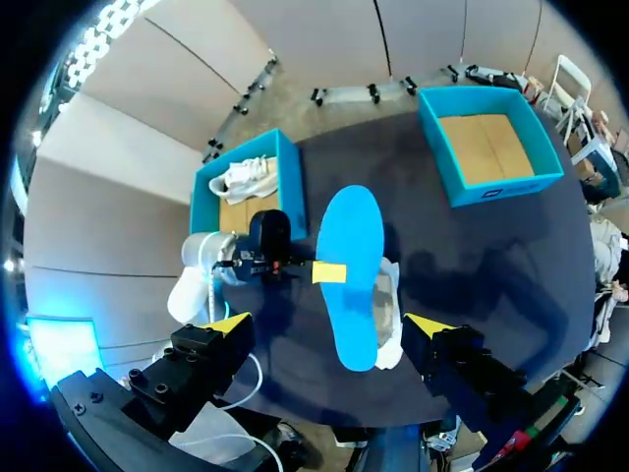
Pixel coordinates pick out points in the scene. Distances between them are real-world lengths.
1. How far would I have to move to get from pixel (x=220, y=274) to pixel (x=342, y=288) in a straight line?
Taking depth into account, pixel (x=220, y=274) and pixel (x=342, y=288) are 0.207 m apart.
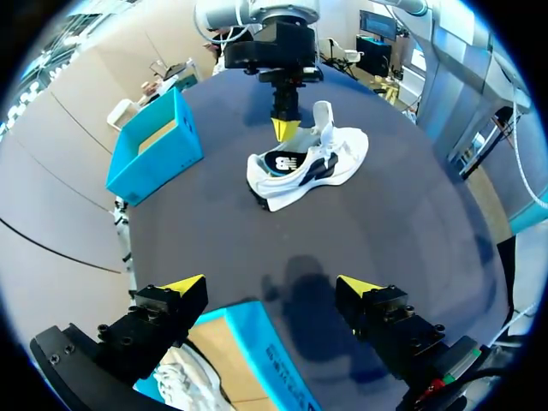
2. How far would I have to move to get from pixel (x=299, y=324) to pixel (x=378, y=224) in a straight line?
Taking depth into account, pixel (x=299, y=324) and pixel (x=378, y=224) are 0.250 m apart.
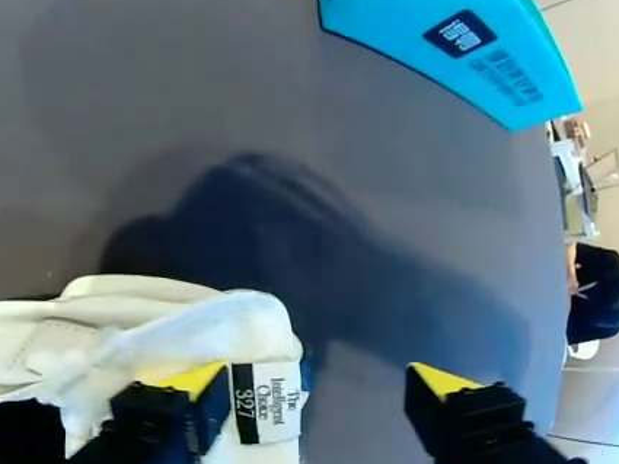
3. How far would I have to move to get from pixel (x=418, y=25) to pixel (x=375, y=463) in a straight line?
Taking depth into account, pixel (x=418, y=25) and pixel (x=375, y=463) are 0.373 m apart.
